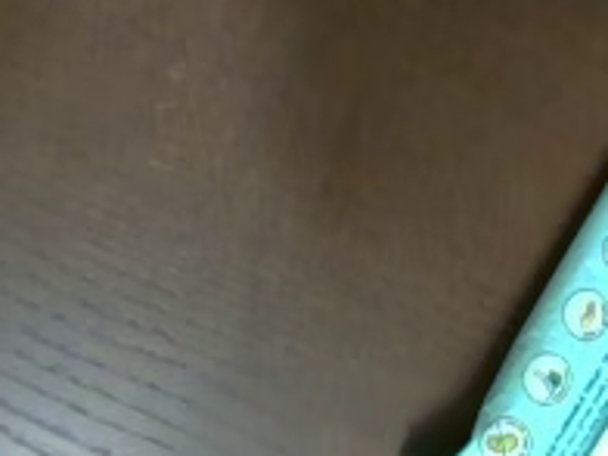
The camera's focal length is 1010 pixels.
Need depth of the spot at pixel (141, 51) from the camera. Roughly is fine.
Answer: That's 26 centimetres.
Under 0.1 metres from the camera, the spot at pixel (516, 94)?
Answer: No
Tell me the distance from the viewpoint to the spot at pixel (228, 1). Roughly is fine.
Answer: Estimated at 26 centimetres.
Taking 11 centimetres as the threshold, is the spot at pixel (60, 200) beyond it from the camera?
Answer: Yes
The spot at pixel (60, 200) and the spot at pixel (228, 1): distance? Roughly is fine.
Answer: Straight line: 7 centimetres.
